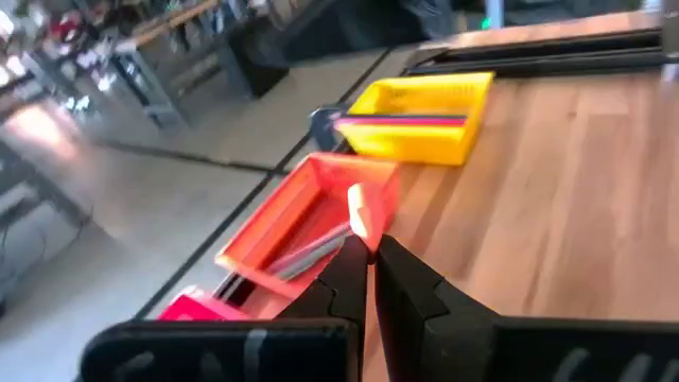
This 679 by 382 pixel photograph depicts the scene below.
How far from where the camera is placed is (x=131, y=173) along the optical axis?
117.00 inches

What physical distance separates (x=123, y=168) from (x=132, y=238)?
1269 millimetres

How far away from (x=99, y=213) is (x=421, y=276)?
3.110m

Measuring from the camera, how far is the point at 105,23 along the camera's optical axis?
2910 mm

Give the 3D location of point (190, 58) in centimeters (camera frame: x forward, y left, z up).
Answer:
(325.0, 143.9, 128.4)

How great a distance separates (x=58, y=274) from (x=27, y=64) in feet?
10.630

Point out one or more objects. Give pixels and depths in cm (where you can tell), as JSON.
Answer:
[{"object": "short pale stub", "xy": [361, 208]}, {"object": "orange bin", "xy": [281, 216], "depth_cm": 35.4}]

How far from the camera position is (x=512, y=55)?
0.496 metres

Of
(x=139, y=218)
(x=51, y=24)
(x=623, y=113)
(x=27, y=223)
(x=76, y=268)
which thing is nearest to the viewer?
(x=623, y=113)

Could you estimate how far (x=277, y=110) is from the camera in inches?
116.18

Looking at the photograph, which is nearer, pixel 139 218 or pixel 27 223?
pixel 139 218

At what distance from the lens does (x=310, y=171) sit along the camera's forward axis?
382 mm

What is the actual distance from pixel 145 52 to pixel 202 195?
5.132 feet

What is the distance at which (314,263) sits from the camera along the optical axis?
0.333 meters

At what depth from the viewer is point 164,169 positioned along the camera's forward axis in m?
2.814

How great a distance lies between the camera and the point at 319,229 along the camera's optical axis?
1.198 ft

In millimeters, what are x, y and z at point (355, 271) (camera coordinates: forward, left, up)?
(79, -3, -18)

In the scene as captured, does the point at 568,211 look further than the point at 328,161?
No
